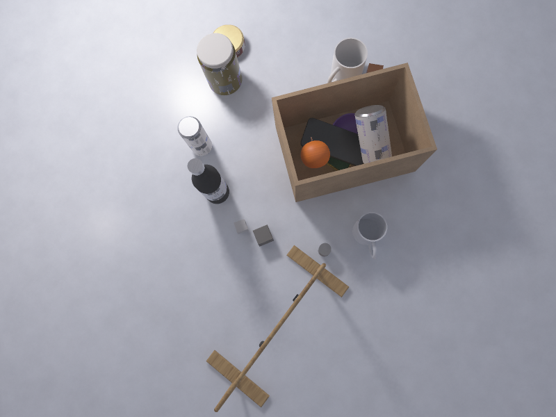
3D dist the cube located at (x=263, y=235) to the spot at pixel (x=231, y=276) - 12.6 cm
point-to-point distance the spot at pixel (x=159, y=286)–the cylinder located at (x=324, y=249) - 40.2 cm
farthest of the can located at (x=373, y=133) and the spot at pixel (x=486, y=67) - the spot at pixel (x=486, y=67)
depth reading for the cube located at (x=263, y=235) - 98.8 cm
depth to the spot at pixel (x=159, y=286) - 101.4 cm
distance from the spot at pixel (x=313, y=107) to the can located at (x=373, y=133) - 16.3 cm
